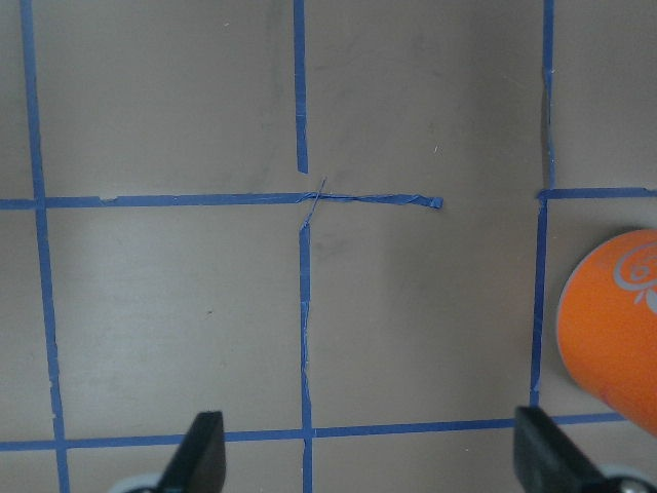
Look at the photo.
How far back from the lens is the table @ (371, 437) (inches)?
19.2 in or so.
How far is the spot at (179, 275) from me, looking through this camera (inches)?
The depth is 17.9 in.
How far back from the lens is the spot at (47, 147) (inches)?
I'd say 17.1 in.
